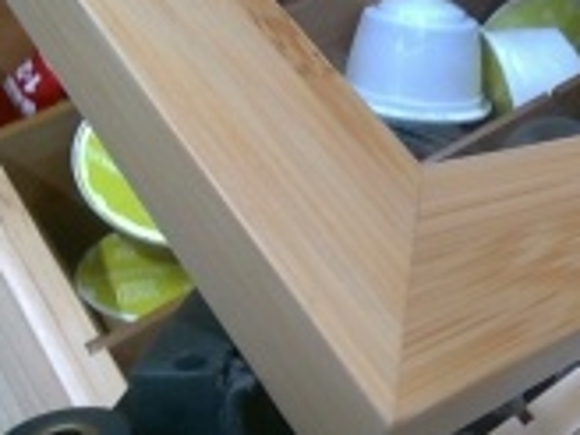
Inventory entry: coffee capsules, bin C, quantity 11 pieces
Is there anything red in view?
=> Yes, there is something red at the left edge.
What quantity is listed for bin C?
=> The quantity listed for bin C is 11 pieces.
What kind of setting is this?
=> A wooden organizer with compartments.
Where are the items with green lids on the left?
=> They are in a wooden compartment, partly behind the light wooden frame.
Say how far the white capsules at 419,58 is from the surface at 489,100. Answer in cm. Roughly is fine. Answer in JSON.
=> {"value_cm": 3}
